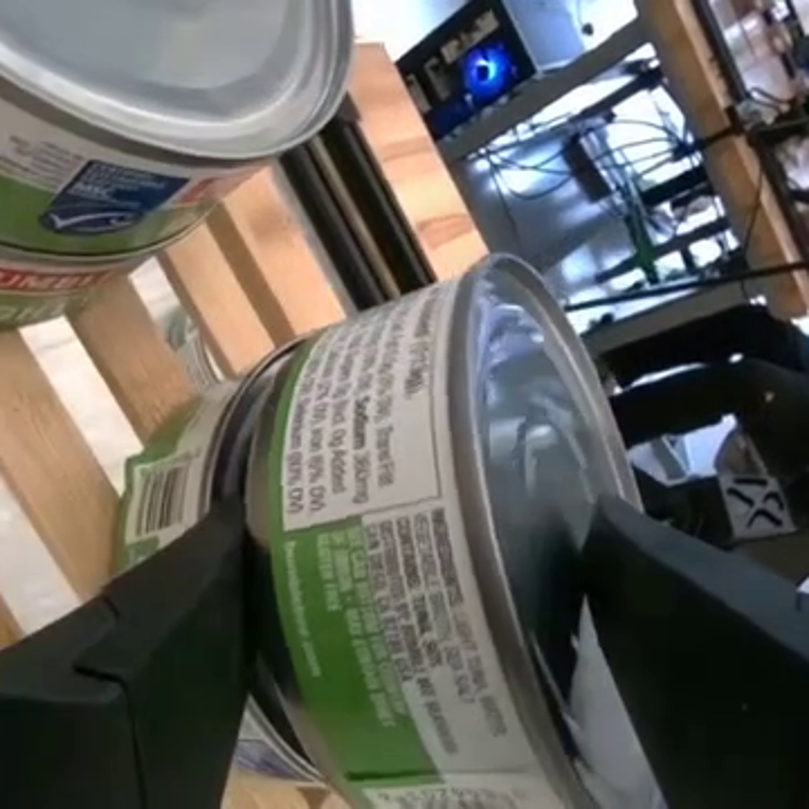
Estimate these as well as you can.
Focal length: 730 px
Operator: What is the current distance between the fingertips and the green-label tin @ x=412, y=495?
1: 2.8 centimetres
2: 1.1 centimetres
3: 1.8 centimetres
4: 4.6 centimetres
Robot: 1: 2.8 centimetres
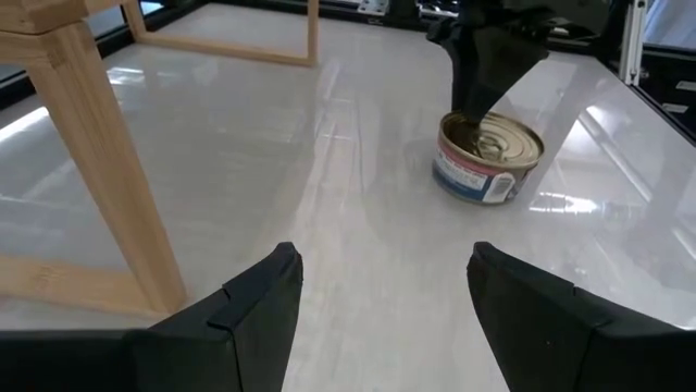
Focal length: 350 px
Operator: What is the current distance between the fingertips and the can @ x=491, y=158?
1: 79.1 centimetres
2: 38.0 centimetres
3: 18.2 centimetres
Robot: 3: 18.2 centimetres
